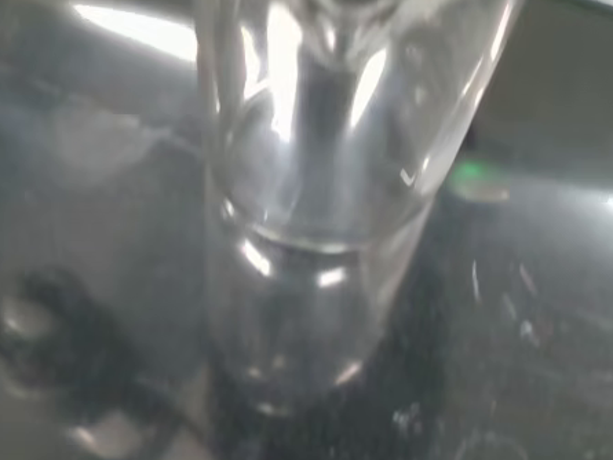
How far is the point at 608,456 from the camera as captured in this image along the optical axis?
15.6cm

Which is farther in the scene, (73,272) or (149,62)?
(149,62)

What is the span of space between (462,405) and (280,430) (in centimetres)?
3.5

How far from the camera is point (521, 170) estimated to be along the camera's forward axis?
182mm

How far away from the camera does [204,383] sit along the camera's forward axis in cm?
15.6

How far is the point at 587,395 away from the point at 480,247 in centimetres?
3.6

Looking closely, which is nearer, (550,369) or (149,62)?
(550,369)

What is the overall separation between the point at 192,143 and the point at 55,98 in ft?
0.101

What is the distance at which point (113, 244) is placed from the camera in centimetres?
16.7

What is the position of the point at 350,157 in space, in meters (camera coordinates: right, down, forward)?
(0.009, -0.015, 0.175)

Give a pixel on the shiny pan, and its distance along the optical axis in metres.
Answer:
[593,322], 0.168 metres

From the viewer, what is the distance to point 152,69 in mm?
187

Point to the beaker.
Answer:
(332,143)

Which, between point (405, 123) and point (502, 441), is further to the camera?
point (405, 123)

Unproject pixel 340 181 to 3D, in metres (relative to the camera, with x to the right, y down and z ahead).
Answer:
(0.007, -0.010, 0.174)

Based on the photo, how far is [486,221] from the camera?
0.176m

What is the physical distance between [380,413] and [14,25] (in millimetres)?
116

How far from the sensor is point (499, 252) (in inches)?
6.81

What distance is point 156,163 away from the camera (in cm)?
17.6
